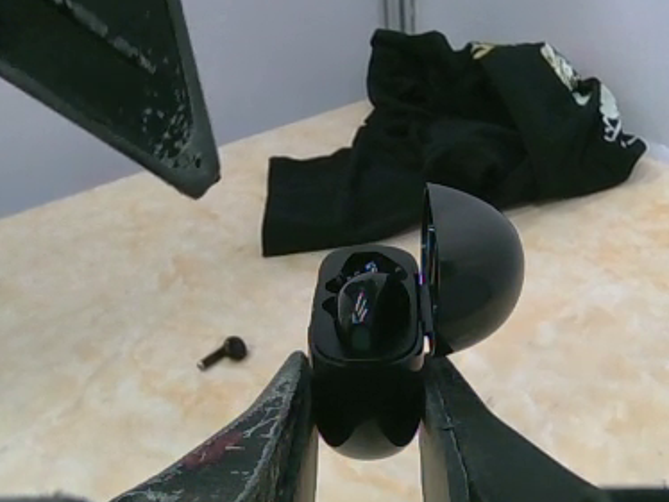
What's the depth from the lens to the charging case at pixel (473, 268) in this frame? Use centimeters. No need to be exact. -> 12 cm
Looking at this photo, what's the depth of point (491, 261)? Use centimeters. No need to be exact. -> 12 cm
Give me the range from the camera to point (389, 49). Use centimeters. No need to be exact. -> 78 cm
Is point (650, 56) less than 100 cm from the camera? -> yes
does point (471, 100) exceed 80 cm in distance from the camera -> no
